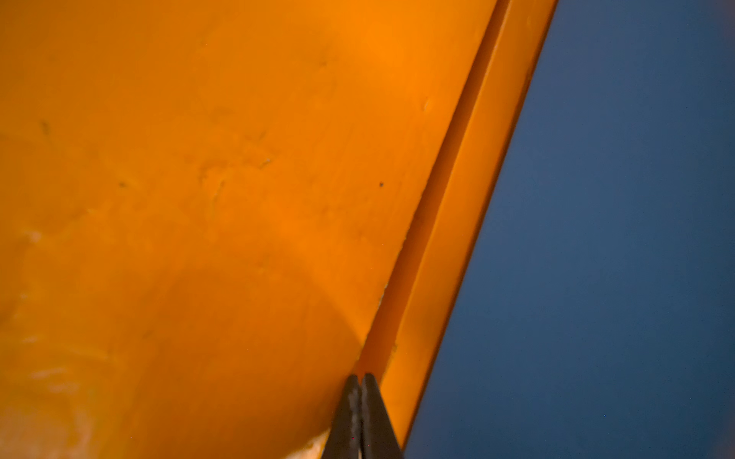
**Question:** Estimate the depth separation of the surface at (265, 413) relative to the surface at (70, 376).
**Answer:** ~2.1cm.

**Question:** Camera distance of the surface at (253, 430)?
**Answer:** ~7.3cm.

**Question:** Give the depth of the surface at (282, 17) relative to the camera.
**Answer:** ~7.1cm.

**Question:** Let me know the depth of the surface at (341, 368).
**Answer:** ~9.0cm.

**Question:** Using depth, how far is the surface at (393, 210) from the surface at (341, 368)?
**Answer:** ~5.7cm.

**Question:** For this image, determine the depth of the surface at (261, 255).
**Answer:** ~7.2cm.

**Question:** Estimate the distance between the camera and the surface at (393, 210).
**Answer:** ~9.8cm.

